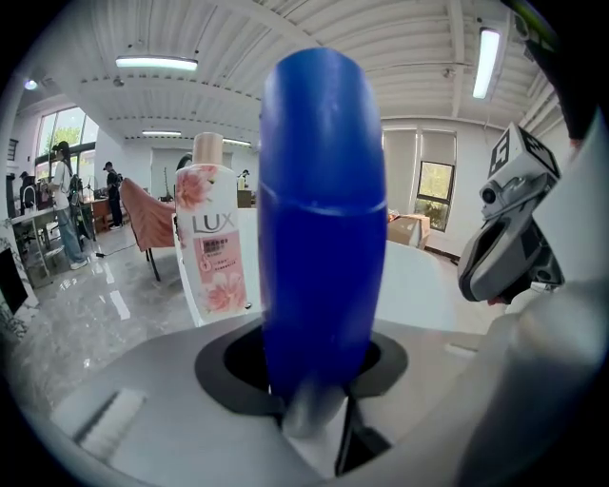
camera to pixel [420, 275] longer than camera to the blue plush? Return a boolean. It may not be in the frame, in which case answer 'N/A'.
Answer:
N/A
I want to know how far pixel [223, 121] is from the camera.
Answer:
332.1 centimetres.
